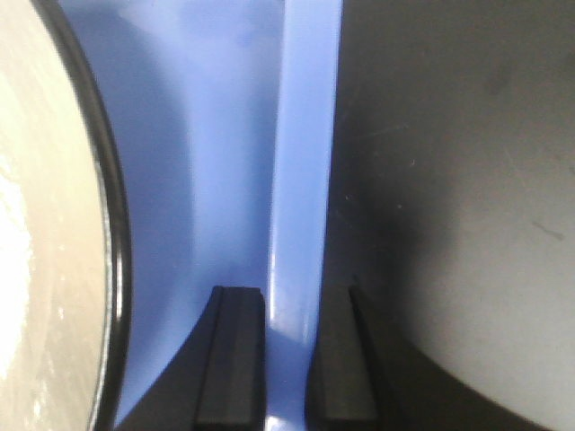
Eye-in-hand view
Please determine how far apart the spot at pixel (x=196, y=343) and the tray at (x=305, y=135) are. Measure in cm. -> 5.2 cm
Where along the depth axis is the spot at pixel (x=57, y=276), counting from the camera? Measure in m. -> 0.116 m
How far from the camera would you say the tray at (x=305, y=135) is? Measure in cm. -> 10.5 cm
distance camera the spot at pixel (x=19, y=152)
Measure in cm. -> 12.6 cm
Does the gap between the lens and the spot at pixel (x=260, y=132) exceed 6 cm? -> yes
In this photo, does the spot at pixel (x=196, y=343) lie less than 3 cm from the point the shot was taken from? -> no
